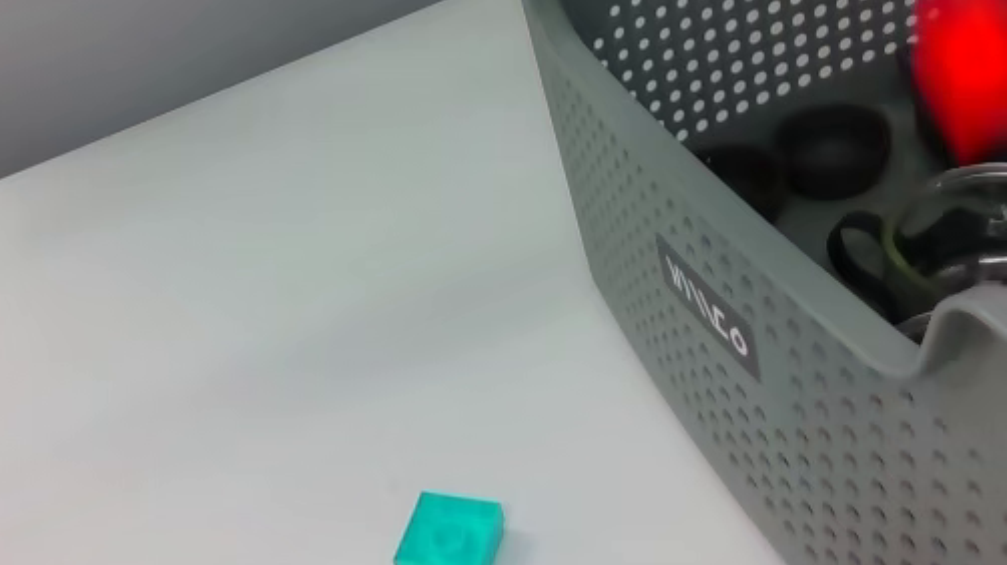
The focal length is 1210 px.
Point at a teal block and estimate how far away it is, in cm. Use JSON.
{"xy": [452, 539], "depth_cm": 42.8}
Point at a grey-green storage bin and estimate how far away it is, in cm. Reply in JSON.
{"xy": [683, 39], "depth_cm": 51.0}
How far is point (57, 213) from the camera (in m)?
0.70
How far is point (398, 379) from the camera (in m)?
0.51
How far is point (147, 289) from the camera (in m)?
0.61
